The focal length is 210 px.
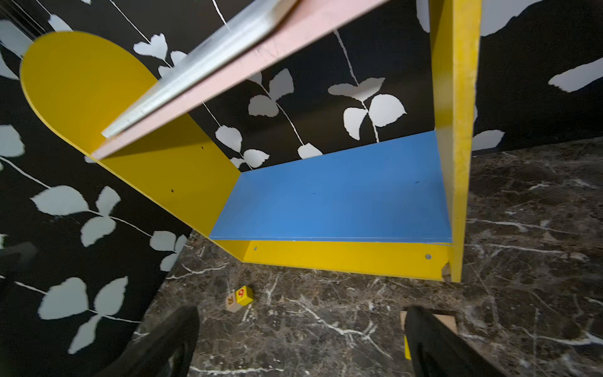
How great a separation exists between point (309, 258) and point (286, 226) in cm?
13.4

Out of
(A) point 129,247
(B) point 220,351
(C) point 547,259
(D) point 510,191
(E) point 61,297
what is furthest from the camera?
(A) point 129,247

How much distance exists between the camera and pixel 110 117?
37.3cm

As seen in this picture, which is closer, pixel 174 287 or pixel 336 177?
pixel 336 177

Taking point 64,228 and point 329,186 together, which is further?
point 64,228

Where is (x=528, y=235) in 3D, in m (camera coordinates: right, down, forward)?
(0.376, 0.063, 0.345)

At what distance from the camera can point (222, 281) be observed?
60.8 centimetres

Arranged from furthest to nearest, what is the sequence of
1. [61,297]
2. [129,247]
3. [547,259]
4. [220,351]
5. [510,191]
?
1. [129,247]
2. [61,297]
3. [220,351]
4. [510,191]
5. [547,259]

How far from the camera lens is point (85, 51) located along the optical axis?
1.160 ft

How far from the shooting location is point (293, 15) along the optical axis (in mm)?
145

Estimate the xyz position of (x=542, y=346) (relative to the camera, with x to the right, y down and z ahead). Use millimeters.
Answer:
(318, 186, 274)

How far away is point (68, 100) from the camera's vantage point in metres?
0.331

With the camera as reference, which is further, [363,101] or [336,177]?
[363,101]

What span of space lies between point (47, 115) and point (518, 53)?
733 millimetres

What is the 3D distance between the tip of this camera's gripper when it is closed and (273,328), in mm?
428

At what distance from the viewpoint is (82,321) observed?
0.592 m

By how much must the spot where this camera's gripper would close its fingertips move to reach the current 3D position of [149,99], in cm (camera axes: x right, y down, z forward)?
(-15.4, -14.1, 12.3)

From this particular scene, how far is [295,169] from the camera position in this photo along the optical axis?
50.9 centimetres

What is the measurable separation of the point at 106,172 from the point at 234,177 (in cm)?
43.0

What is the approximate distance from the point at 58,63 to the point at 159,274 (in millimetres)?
648

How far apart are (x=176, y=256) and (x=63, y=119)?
0.608 meters

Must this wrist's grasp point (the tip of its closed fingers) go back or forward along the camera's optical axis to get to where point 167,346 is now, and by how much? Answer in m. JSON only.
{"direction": "back", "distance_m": 0.021}

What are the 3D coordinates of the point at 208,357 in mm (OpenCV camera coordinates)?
(-209, 354, 489)

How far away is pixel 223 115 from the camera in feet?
2.039

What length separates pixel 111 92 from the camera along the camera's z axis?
0.379 meters

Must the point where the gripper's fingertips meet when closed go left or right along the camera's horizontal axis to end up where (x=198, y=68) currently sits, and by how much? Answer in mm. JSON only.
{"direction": "left", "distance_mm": 81}

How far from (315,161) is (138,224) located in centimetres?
65.6
